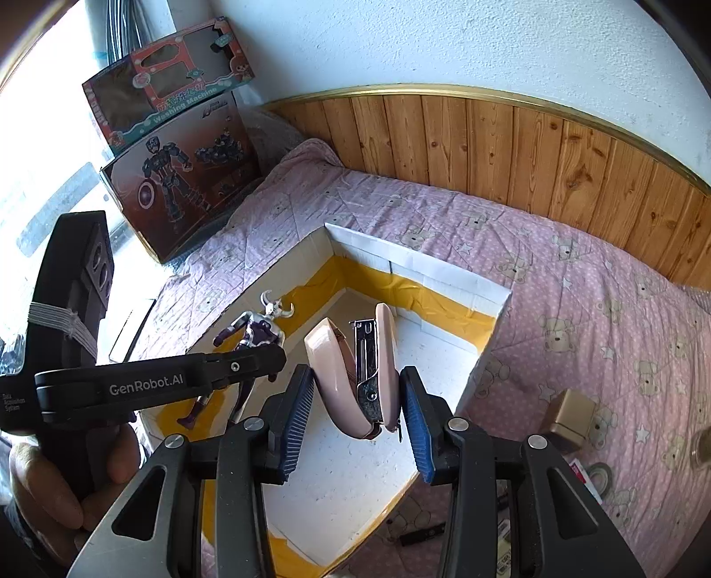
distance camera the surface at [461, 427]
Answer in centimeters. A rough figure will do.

around 8 cm

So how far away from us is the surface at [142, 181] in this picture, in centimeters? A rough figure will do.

around 48 cm

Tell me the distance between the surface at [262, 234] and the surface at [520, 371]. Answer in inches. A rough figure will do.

around 21 in

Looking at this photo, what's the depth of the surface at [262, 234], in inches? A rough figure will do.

around 22 in

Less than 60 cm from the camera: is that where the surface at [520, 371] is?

yep

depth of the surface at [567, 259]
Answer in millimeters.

around 354 mm

